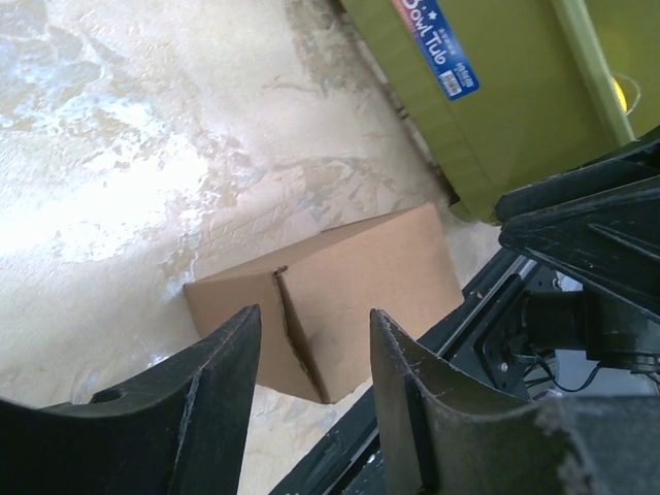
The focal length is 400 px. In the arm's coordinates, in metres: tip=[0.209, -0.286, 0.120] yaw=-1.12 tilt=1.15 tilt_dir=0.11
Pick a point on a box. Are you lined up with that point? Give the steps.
Box: at (340, 290)
Where the gripper would land, going straight down: (298, 317)
Error right in the picture ≈ 0.021 m
Error up in the picture ≈ 0.012 m
Picture right, in the arm's axes = (cos(yaw), sin(yaw)) = (cos(-1.12), sin(-1.12)) = (0.436, -0.900)
Picture up, in the arm's axes = (-sin(yaw), cos(yaw)) = (0.900, 0.436)
Move = error right * picture right + error up * picture up = 0.021 * (0.436, -0.900) + 0.012 * (0.900, 0.436) = (0.020, -0.014) m
Goal = tip + move = (0.209, -0.286) + (0.020, -0.014) = (0.229, -0.300) m
Length of the move = sqrt(0.020^2 + (-0.014)^2) = 0.024 m
Lined up (within 0.02 m)? 0.024 >= 0.02, so no
